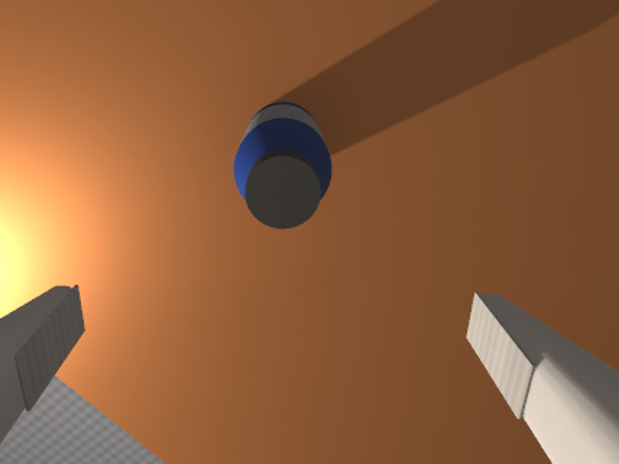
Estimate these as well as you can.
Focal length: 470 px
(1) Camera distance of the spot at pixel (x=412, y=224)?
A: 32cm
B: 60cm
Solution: A
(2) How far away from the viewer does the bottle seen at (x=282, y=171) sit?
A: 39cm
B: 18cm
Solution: B
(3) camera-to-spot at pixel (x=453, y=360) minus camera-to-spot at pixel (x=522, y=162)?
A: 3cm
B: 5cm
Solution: B
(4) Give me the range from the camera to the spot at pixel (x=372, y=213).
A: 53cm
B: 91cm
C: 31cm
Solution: C
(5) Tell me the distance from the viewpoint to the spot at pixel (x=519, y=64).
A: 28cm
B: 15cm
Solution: A
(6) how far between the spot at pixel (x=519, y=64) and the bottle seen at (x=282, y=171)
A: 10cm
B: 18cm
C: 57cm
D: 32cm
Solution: B
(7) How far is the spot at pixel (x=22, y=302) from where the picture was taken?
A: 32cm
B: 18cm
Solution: A
